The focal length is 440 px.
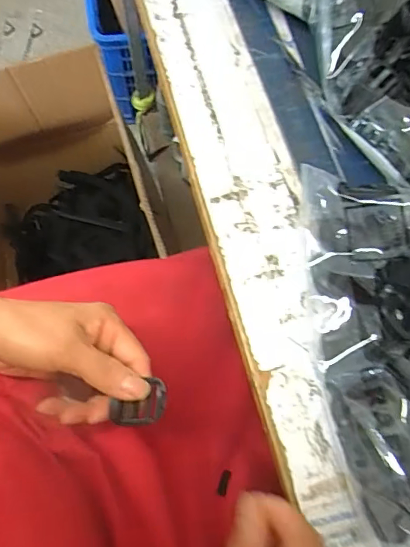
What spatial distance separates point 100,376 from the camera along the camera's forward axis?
0.949ft

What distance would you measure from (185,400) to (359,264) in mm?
210

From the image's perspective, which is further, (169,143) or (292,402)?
(169,143)

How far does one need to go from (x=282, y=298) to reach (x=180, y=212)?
70.9 centimetres

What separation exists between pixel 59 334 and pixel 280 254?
0.609ft

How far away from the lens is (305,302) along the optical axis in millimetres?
354

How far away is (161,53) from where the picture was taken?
44.6 cm

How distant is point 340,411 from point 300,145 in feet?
0.780

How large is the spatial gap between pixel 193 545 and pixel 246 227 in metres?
0.280

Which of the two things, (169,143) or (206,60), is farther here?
(169,143)

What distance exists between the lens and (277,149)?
412 mm

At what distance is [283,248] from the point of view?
0.373 m

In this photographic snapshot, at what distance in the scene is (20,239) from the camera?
1066 millimetres

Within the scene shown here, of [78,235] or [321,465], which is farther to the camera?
[78,235]

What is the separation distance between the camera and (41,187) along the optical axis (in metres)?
1.050

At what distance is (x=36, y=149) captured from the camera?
988 mm

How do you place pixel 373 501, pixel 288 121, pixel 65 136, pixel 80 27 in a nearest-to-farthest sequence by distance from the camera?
pixel 373 501 < pixel 288 121 < pixel 65 136 < pixel 80 27

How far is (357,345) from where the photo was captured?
317 mm

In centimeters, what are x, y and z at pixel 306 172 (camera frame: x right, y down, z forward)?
(7.9, -7.8, 33.9)

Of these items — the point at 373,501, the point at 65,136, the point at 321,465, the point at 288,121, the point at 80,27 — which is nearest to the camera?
the point at 373,501

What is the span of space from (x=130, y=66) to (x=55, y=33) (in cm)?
45.7

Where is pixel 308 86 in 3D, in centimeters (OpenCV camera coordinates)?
(10.0, -18.1, 42.4)

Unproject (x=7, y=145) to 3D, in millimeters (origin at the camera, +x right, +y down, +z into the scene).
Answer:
(-420, -273, 951)
